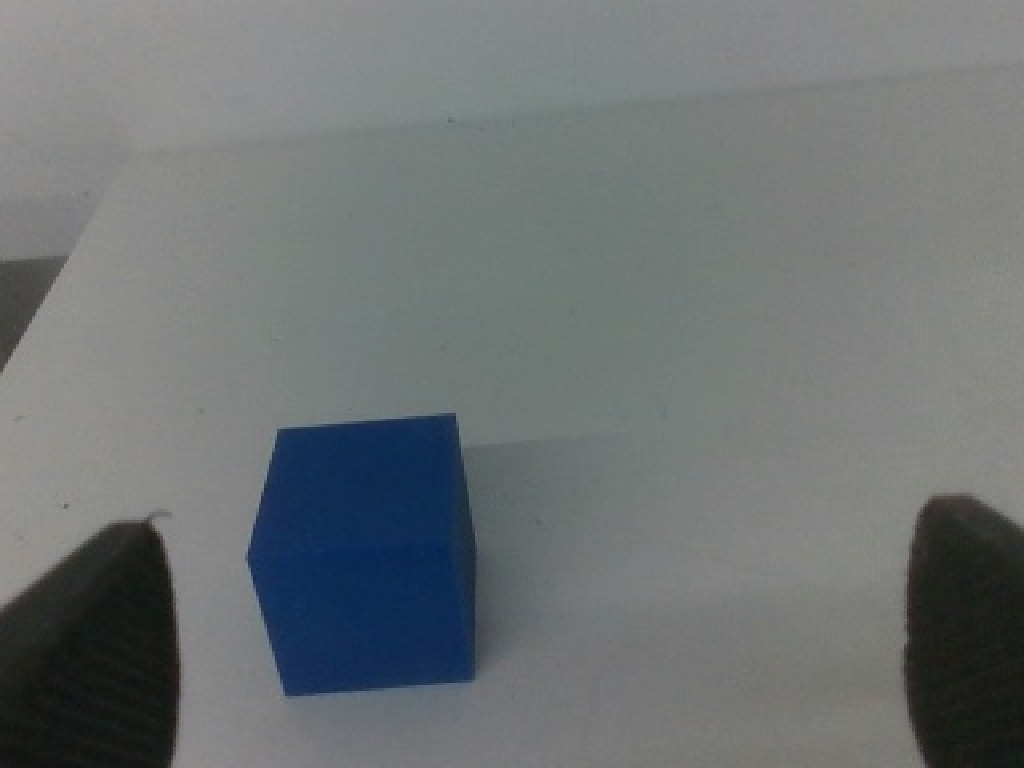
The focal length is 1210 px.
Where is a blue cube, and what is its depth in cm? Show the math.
Position in the image: (361, 556)
Opposite edges: (350, 426), (373, 686)
Size in pixels = √((373 - 350)² + (686 - 426)²) = 261 px
Actual size ≈ 6.7 cm
Depth = focal length · actual size / size in pixels = 1210 · 6.7 / 261 = 31.1 cm
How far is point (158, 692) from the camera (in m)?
0.114
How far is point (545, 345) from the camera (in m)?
0.446
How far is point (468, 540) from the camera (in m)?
0.335
